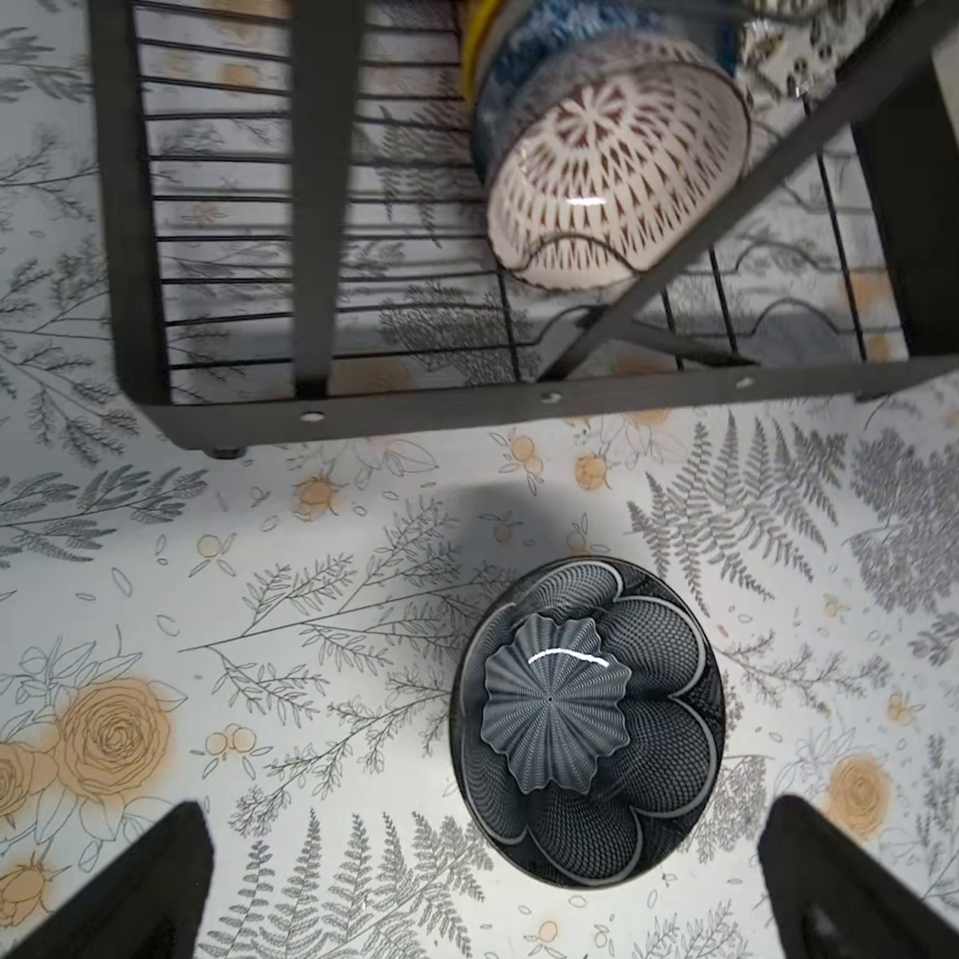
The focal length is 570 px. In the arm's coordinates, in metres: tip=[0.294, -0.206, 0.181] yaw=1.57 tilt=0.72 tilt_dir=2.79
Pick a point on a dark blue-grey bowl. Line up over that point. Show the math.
Dark blue-grey bowl: pixel (583, 725)
Going straight down, the gripper lands at: (374, 699)
Error right in the image ≈ 0.092 m
Error up in the image ≈ -0.013 m
Image right, in the arm's axes = (cos(yaw), sin(yaw)) = (cos(1.57), sin(1.57)) = (0.001, 1.000)
Image up, in the arm's axes = (-sin(yaw), cos(yaw)) = (-1.000, 0.001)
Move = error right × image right + error up × image up = 0.092 × (0.001, 1.000) + (-0.013) × (-1.000, 0.001) = (0.013, 0.092) m
Goal = tip + move = (0.294, -0.206) + (0.013, 0.092) = (0.307, -0.114) m
Length of the move = √(0.013² + 0.092²) = 0.093 m
Lined up before the move (within 0.02 m)? 0.093 ≥ 0.02, so no
